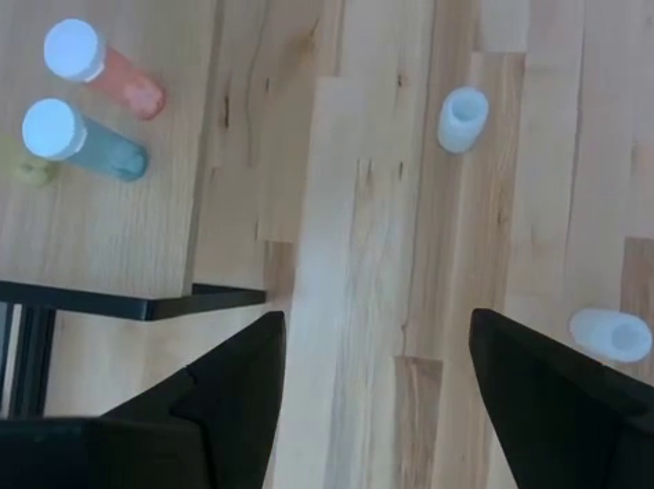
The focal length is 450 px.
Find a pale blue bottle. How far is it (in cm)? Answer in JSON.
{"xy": [65, 137], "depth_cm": 19.7}
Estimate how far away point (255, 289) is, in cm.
38.7
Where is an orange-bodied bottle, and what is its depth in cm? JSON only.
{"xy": [85, 61], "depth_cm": 19.7}
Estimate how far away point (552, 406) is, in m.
0.072
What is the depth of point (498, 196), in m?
0.370
